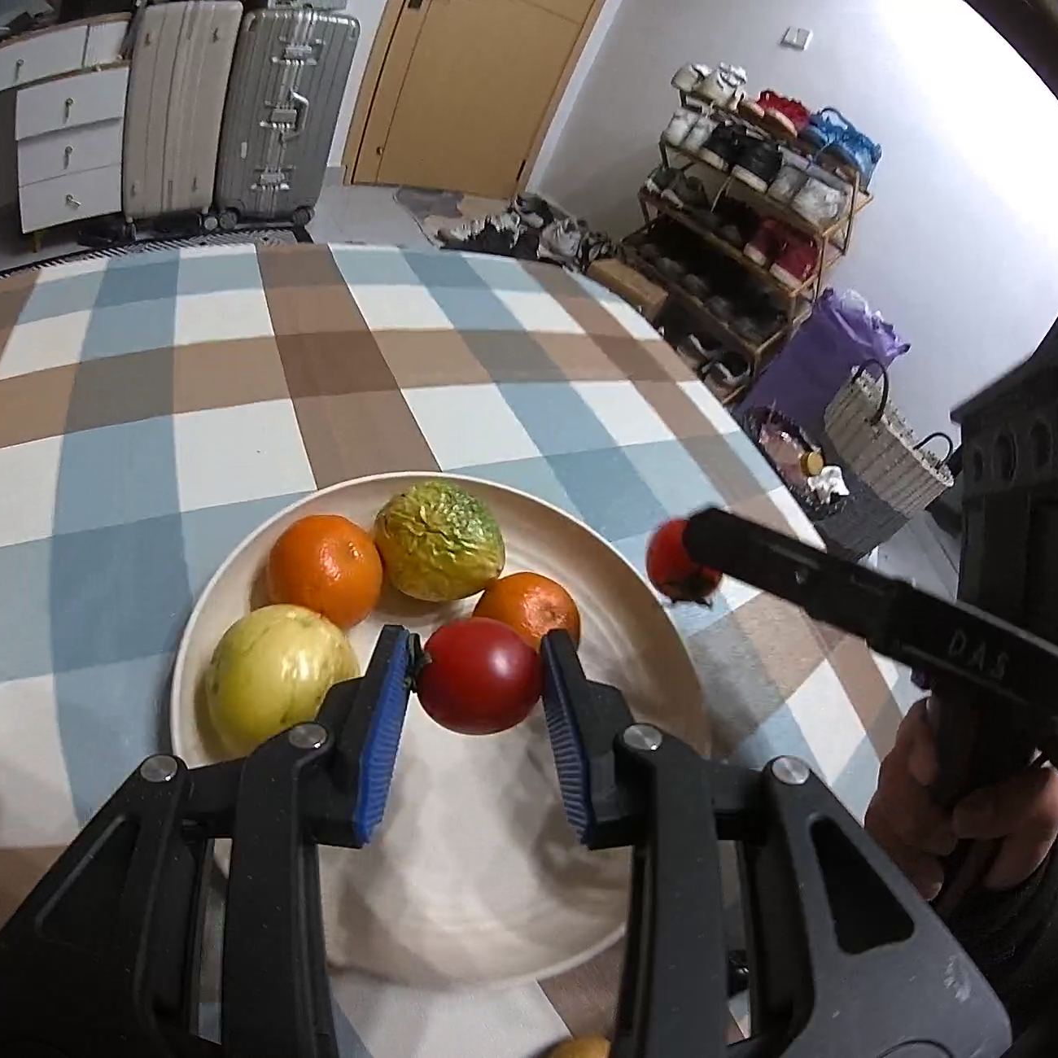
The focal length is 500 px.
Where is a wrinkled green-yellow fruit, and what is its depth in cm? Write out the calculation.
Location: (440, 542)
Edges: (418, 482), (459, 600)
Apparent size = √((459 − 418)² + (600 − 482)²) = 125 px
Physical size ≈ 5.5 cm
Depth = focal length × physical size / apparent size = 500 × 5.5 / 125 = 22.0 cm
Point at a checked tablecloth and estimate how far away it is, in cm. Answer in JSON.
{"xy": [229, 391], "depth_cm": 29.2}
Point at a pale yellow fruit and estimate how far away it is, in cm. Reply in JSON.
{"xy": [277, 676], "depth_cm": 14.4}
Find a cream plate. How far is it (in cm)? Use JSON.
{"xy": [619, 570], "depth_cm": 25.8}
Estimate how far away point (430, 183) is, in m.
2.217
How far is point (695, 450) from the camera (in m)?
0.420
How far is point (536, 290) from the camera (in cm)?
52.3
